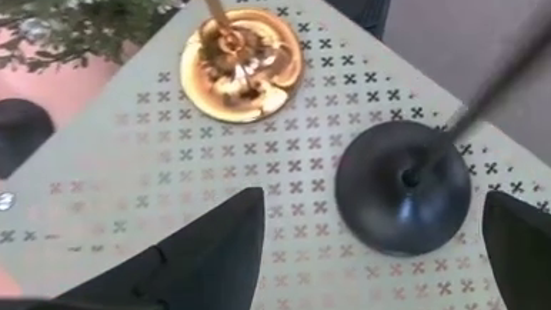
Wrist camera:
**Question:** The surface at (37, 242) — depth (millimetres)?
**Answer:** 247 millimetres

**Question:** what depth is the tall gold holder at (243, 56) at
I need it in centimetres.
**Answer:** 23.8 centimetres

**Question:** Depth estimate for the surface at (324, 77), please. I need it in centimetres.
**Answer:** 25.0 centimetres

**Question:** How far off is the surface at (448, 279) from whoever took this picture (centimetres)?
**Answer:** 22.0 centimetres

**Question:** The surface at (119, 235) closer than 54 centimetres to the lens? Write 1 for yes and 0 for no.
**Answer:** 1

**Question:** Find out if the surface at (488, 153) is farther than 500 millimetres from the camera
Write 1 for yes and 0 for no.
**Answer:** 0

